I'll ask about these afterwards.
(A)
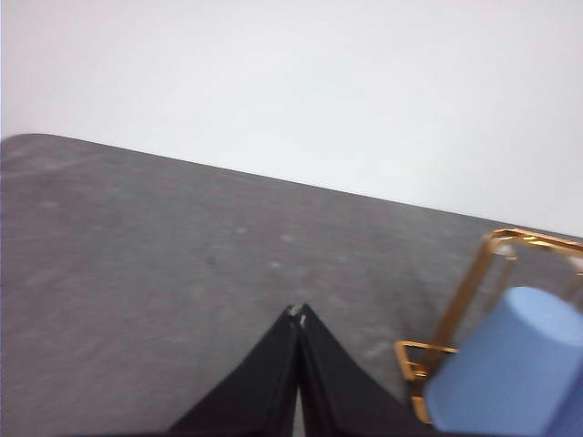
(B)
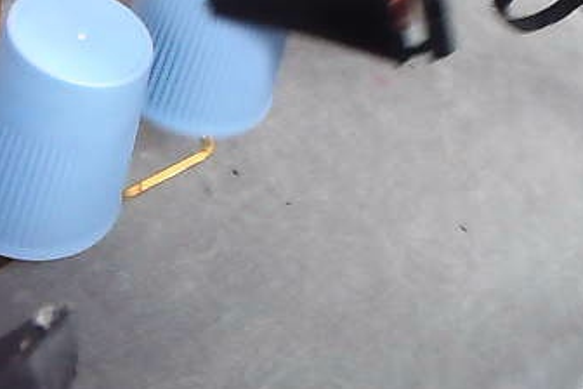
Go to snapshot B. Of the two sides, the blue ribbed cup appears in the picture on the left.
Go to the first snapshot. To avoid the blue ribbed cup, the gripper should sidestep left.
